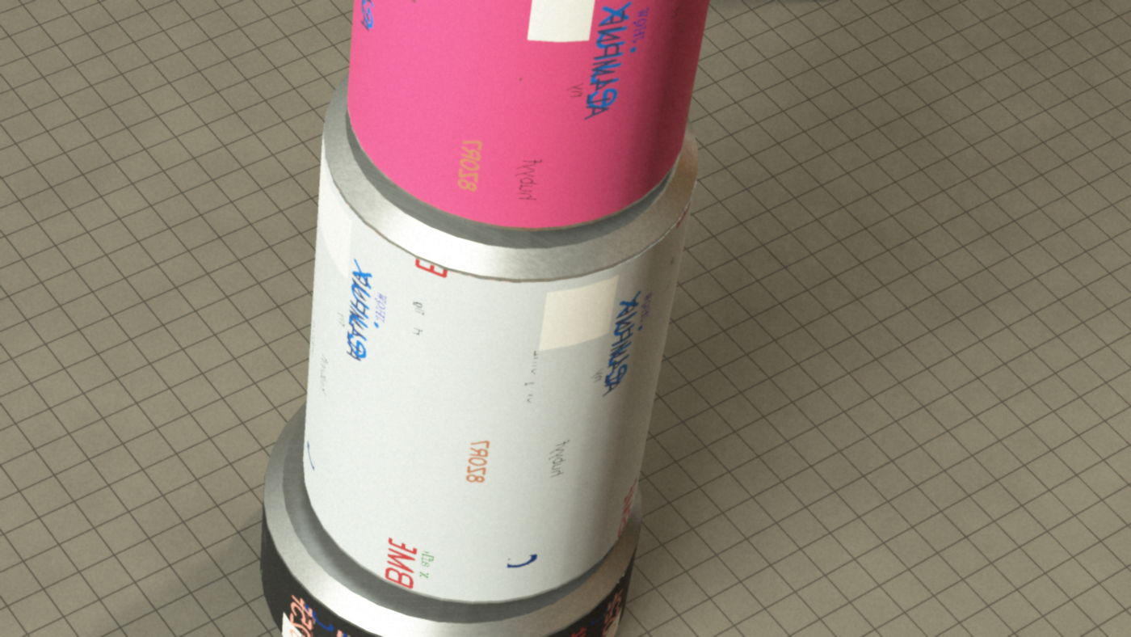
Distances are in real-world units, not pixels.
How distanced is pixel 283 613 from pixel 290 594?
0.010m

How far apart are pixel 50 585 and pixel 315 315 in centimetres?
11.0

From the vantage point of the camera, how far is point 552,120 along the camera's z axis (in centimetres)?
52.3

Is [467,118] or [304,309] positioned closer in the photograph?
[467,118]

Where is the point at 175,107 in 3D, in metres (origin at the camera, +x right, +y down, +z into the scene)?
(-0.103, -0.056, 0.769)

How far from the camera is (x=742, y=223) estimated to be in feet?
2.500

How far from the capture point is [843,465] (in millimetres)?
710

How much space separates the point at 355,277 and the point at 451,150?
0.150ft

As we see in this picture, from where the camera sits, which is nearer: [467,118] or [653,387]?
[467,118]

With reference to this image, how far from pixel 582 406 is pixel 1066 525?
0.174m

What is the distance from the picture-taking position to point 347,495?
0.612 meters

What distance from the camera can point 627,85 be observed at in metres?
0.522

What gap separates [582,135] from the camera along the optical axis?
1.730 ft

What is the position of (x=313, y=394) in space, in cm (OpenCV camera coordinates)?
(-5.3, 1.6, 61.2)

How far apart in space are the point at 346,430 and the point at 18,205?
0.177m

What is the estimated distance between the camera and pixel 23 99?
0.765 meters

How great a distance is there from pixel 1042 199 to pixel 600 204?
0.873 feet

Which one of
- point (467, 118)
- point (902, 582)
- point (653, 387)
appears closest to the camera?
point (467, 118)

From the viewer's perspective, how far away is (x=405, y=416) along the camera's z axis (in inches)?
22.90

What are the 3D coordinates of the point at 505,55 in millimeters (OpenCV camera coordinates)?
(-11, -46, 511)

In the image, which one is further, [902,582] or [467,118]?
[902,582]

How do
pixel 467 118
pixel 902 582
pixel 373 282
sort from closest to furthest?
pixel 467 118 → pixel 373 282 → pixel 902 582

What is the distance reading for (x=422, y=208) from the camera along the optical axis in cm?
55.0
